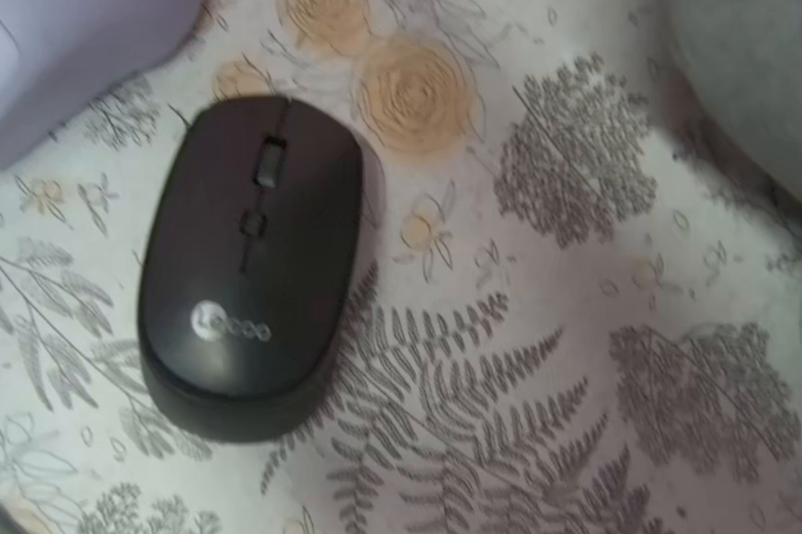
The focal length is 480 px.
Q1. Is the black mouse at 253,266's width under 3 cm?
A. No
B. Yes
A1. A

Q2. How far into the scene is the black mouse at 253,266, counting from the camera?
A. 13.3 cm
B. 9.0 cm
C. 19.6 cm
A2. A

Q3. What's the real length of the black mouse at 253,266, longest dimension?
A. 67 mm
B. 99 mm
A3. B

